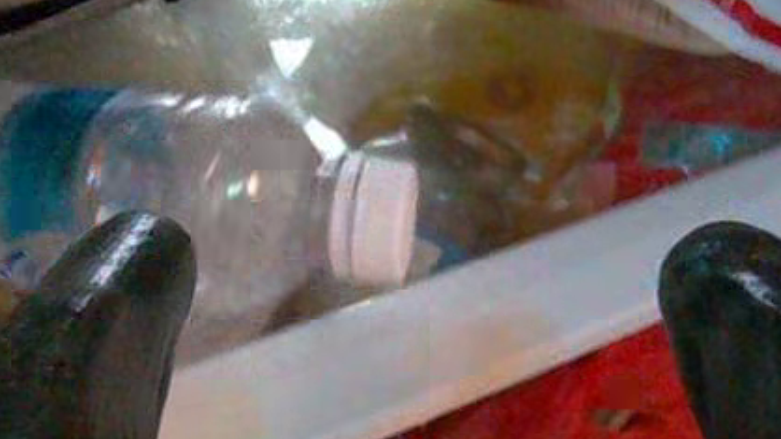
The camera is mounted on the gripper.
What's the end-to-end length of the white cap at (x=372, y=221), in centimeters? 2.9
